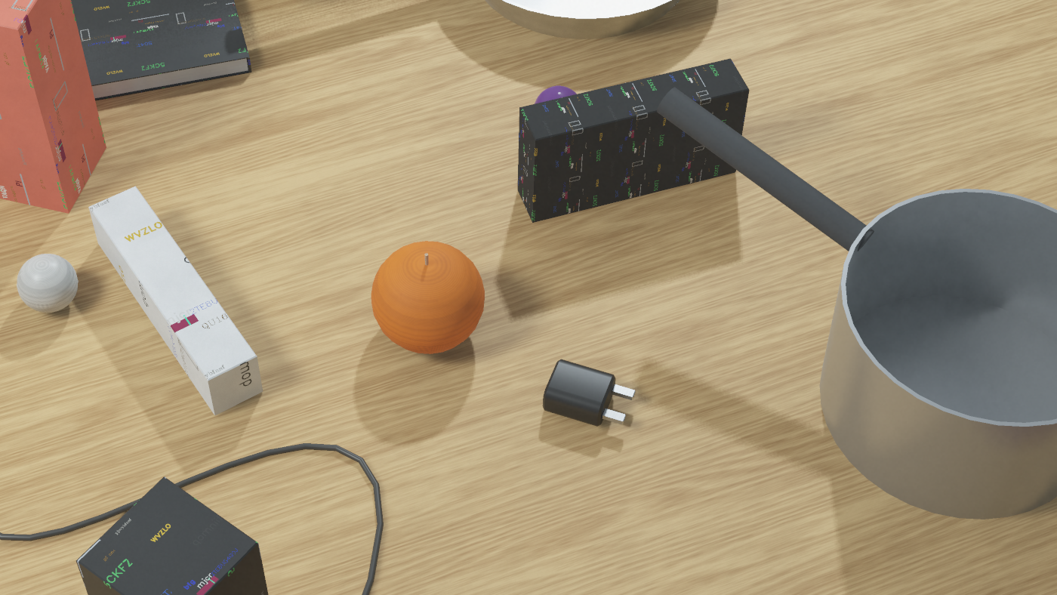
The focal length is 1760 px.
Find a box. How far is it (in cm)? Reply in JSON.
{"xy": [177, 300], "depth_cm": 123.9}
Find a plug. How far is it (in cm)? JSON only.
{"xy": [583, 393], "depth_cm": 121.9}
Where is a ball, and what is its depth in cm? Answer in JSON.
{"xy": [47, 283], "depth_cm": 125.3}
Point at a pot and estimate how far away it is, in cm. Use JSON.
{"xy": [935, 331], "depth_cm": 128.6}
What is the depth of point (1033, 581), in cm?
116.2
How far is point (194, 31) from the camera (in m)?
1.447
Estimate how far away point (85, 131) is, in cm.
134.1
